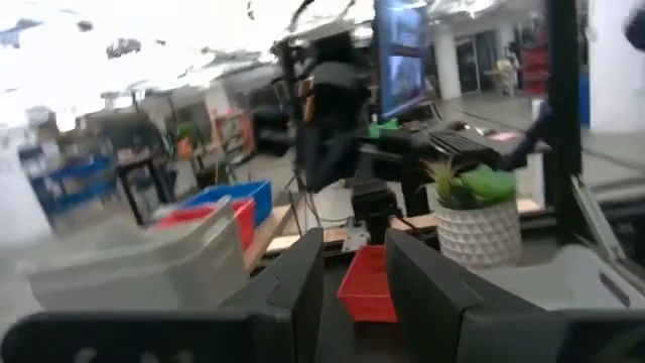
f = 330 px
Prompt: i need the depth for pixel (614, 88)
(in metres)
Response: 3.39

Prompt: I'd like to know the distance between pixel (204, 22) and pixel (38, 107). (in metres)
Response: 2.03

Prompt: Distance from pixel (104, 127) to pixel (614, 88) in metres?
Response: 5.66

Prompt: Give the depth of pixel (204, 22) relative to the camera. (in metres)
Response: 3.86

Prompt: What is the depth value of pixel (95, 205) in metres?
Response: 3.88

